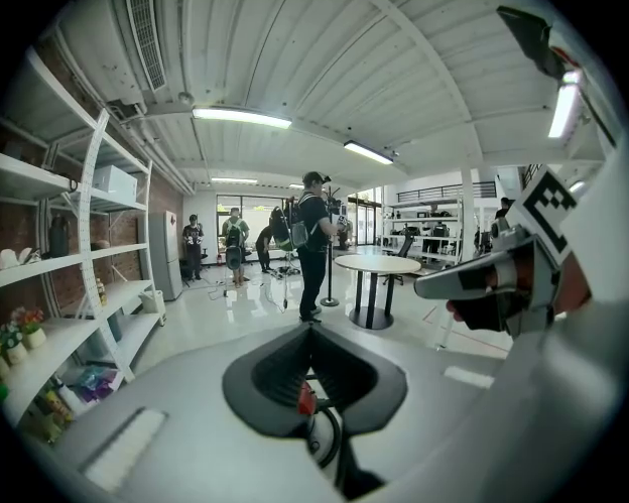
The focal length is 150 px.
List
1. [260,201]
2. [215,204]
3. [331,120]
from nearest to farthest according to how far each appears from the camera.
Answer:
[331,120], [215,204], [260,201]

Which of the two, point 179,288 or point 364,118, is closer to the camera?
point 364,118

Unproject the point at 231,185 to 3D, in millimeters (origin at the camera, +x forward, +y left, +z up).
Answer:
(4689, 2880, 2293)

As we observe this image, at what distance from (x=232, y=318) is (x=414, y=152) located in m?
4.54

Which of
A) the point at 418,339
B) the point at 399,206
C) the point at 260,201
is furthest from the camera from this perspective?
the point at 260,201

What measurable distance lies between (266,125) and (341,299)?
3.09 m

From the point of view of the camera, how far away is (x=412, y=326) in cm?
146.9

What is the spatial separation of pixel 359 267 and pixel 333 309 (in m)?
0.91

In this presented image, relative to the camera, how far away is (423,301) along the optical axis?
6.634 feet

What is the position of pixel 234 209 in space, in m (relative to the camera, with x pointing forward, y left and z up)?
(2.696, 1.545, 0.825)

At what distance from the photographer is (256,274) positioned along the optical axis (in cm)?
373.1

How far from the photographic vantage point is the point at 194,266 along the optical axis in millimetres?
3110

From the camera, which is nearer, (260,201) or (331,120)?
(331,120)

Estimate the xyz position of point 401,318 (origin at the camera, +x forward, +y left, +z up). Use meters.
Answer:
(1.674, -1.097, -0.834)

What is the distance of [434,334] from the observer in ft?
2.60

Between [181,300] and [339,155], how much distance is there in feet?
13.96

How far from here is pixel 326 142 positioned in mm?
2624

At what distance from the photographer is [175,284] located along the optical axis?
6.740 feet

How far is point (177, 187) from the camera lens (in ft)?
11.02

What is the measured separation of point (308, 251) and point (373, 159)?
10.350 feet

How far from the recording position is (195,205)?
4.17 m

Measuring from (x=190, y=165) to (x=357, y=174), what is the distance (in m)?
4.44

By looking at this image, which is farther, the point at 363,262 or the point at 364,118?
the point at 364,118
